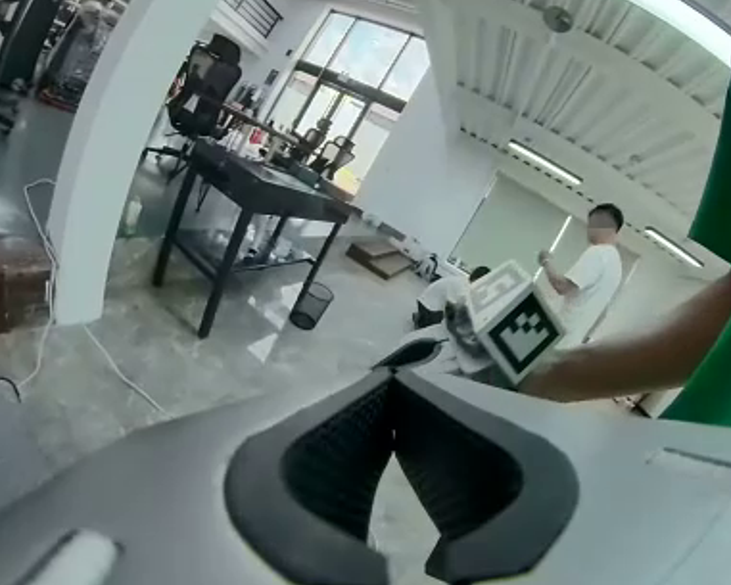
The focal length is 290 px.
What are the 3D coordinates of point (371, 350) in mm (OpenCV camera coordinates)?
(40, 430, 2197)

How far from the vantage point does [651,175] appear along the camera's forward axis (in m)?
2.309

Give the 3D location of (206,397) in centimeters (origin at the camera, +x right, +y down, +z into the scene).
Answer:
(-65.2, 45.1, 114.6)

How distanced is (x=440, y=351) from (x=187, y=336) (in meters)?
1.426

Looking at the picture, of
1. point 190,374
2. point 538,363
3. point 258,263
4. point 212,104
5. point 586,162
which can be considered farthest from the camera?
point 586,162

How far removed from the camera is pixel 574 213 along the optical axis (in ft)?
12.407

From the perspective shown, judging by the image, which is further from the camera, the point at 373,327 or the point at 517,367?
the point at 373,327

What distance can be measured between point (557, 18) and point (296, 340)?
2.533m

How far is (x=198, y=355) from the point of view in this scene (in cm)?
129.7

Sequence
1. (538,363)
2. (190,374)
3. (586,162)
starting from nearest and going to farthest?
1. (538,363)
2. (190,374)
3. (586,162)

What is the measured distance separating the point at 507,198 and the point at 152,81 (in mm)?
4567

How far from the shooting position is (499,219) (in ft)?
13.846

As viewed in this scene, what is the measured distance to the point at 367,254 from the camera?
3914 mm

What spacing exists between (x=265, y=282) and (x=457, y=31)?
297.9cm

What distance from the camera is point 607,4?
86.8 cm

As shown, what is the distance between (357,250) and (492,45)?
294.1 centimetres

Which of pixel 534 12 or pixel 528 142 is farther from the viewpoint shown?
pixel 528 142

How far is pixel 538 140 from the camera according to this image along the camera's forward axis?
3.230 metres

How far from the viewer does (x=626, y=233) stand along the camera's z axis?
11.474ft

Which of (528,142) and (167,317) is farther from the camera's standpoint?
(528,142)

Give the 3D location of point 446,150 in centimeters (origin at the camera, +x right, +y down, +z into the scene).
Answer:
(124.9, -219.4, 404.9)

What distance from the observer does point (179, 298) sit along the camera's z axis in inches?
59.78

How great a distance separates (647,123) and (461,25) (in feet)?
6.651
